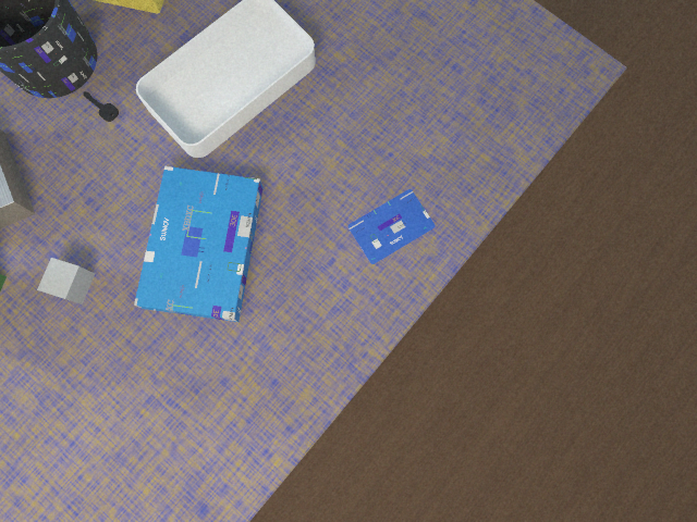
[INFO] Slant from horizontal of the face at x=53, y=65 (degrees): 88
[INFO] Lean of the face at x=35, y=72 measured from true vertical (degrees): 2
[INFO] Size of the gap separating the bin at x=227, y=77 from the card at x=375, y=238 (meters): 0.172
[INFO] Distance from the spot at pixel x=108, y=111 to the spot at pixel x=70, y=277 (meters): 0.209
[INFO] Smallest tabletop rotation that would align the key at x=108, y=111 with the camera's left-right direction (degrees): 39
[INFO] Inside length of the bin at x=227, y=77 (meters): 0.189
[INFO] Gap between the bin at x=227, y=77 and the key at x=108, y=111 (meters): 0.032
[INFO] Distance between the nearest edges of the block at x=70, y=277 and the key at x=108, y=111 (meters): 0.175
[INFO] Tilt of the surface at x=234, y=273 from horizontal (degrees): 0
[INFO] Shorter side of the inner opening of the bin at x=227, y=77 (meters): 0.102
